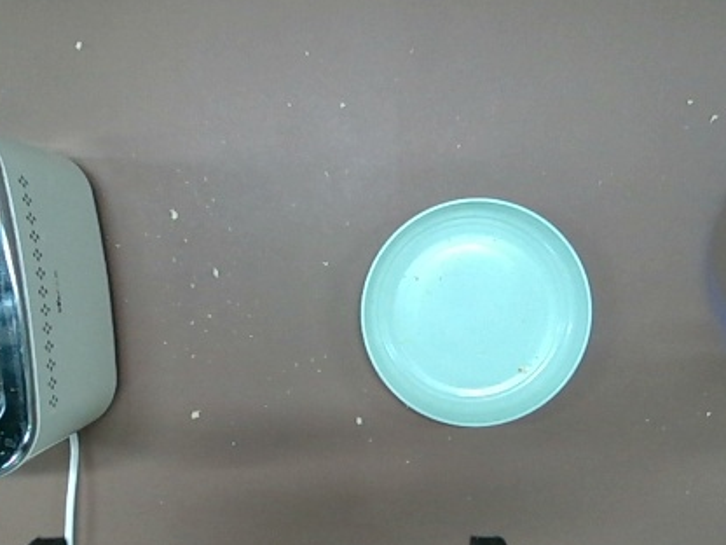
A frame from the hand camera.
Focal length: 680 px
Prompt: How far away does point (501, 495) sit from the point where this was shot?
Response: 619 millimetres.

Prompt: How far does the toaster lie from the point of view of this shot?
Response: 497 millimetres.

